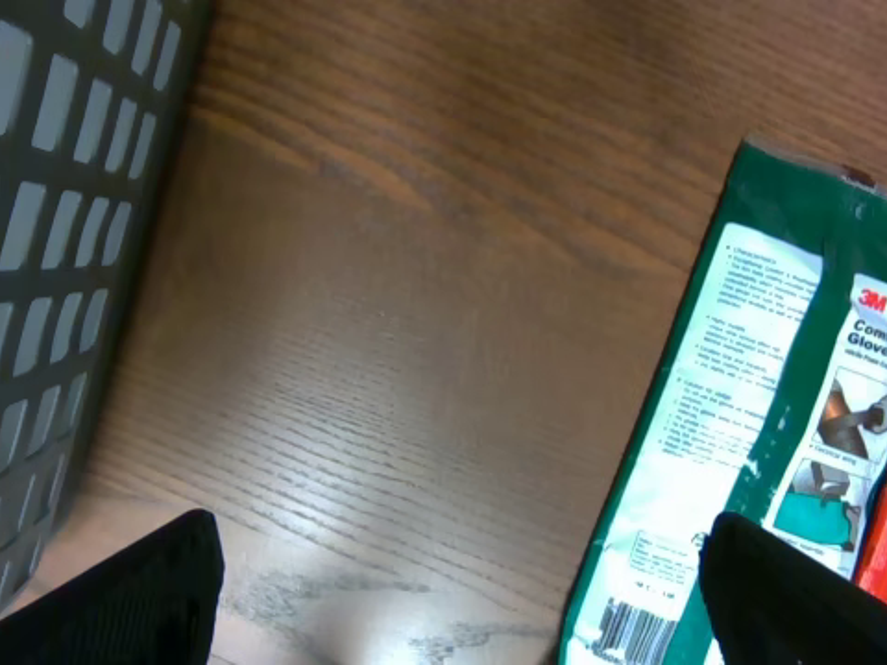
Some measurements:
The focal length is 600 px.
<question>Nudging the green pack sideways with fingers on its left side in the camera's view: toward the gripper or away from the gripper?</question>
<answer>away from the gripper</answer>
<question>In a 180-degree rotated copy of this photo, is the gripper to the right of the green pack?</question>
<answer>yes</answer>
